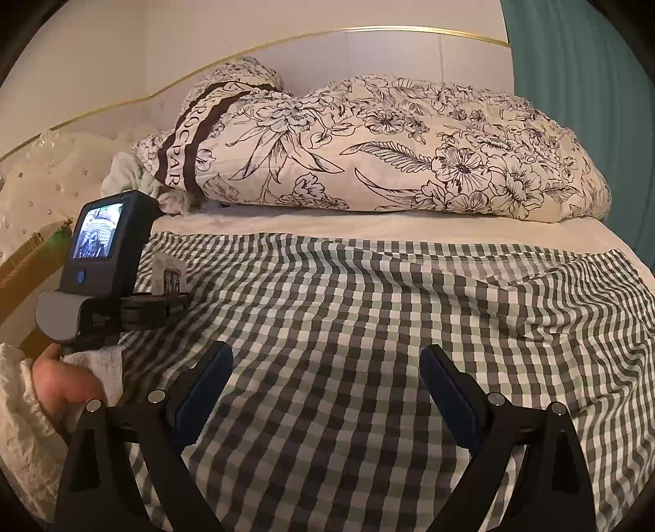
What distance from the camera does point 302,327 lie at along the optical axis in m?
0.216

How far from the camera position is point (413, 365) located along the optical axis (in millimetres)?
172

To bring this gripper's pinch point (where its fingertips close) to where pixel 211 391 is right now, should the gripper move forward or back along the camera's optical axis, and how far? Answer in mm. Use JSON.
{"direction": "back", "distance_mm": 47}

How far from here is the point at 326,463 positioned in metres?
0.119

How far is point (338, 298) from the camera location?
0.241m

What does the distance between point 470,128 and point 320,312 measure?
0.428 meters

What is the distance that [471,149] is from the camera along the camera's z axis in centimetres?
32.5

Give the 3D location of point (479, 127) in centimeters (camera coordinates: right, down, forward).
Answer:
(30.3, -29.4, 37.4)

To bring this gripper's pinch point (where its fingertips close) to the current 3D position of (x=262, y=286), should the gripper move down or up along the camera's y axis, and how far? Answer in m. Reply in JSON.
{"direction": "up", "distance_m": 0.024}

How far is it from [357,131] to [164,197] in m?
0.486

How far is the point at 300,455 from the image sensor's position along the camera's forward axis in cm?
12.4

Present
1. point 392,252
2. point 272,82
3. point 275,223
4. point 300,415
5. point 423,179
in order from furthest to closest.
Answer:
point 272,82, point 275,223, point 423,179, point 392,252, point 300,415

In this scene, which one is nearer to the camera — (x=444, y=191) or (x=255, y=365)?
(x=255, y=365)

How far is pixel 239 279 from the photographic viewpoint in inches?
11.25

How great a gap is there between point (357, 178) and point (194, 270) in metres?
0.262

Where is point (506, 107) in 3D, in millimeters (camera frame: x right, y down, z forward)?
(432, -403, 390)

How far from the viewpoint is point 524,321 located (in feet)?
0.512

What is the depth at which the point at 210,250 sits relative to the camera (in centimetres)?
35.4

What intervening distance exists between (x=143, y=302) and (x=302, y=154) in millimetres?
292

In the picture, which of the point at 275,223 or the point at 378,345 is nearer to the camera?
the point at 378,345

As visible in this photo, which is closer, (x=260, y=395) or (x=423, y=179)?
(x=260, y=395)

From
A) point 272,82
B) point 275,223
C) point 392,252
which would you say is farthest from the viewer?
point 272,82

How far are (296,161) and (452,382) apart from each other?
348mm

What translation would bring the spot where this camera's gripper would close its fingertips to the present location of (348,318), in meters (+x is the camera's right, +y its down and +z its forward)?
(0.017, 0.002, 0.090)

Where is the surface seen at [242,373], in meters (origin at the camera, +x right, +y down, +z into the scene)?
(-0.066, 0.076, 0.179)

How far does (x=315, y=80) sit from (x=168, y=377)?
3.832ft

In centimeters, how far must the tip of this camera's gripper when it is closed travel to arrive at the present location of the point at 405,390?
7.3
